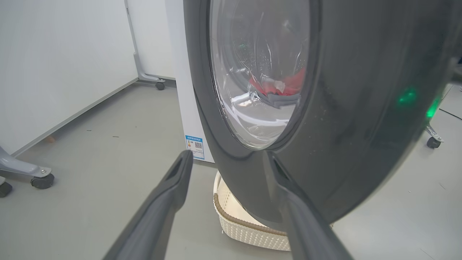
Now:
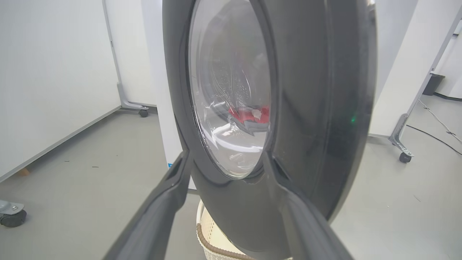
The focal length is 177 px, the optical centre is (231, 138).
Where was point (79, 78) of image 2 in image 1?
[97, 47]
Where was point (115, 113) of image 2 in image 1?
[133, 85]
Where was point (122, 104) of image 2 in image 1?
[139, 76]
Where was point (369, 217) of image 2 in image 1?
[389, 201]
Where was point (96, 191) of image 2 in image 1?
[117, 159]
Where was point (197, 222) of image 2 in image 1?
[214, 192]
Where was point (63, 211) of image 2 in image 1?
[88, 176]
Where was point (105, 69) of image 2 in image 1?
[122, 39]
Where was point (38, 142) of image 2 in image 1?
[61, 111]
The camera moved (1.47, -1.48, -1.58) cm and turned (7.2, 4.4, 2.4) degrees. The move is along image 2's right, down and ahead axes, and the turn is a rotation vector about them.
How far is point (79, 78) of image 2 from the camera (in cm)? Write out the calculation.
Match in image 1: (97, 47)
Lens distortion: too large to triangulate
Depth ≈ 90.2 cm
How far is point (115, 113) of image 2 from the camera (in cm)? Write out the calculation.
Match in image 1: (133, 85)
Lens distortion: small
Without the rotation = (133, 85) rotated by (-7.2, -4.4, -2.4) degrees = (116, 111)
Shift in y = 111 − 113 = -2 px, too small to triangulate
Depth ≈ 130.8 cm
